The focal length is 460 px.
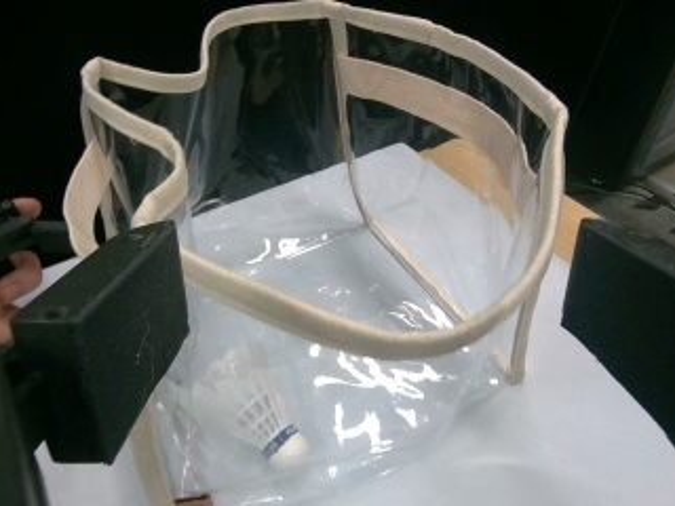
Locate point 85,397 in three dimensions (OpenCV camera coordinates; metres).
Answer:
(-0.036, 0.021, 0.066)

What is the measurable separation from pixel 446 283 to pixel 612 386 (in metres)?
0.138

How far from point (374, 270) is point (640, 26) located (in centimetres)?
120.4

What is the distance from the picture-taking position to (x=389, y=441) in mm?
297

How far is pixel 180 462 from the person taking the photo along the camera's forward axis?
0.300 metres

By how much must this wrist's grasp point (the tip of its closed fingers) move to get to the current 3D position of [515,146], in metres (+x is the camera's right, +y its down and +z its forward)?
(0.087, -0.065, 0.136)

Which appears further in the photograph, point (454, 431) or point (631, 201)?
point (631, 201)

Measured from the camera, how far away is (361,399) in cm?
32.0

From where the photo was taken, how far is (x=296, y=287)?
1.314ft

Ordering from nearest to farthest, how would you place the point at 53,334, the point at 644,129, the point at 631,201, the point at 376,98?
the point at 53,334 → the point at 376,98 → the point at 644,129 → the point at 631,201

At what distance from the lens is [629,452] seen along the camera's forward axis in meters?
0.281

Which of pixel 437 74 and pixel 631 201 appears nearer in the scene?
pixel 437 74

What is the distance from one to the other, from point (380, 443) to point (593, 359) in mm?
167

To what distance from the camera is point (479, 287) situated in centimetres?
37.7

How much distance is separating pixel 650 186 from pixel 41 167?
173.9cm

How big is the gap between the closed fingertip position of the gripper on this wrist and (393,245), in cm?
31.1

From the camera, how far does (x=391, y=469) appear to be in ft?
0.934

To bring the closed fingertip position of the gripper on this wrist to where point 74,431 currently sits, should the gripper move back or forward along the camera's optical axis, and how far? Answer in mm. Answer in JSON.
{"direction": "back", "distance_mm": 44}

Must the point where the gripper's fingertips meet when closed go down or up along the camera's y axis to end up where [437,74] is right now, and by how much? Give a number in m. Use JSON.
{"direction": "up", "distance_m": 0.117}

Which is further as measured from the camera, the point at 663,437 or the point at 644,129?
the point at 644,129

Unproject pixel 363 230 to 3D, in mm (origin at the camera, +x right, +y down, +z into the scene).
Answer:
(26, -22, 446)

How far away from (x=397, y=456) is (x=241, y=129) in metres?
0.261

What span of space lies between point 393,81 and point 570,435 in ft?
0.846

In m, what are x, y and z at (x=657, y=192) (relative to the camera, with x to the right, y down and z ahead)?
(1.072, -0.202, 1.513)

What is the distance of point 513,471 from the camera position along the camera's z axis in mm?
278

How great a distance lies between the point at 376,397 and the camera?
0.320 m

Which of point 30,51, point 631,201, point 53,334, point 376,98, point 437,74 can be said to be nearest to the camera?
point 53,334
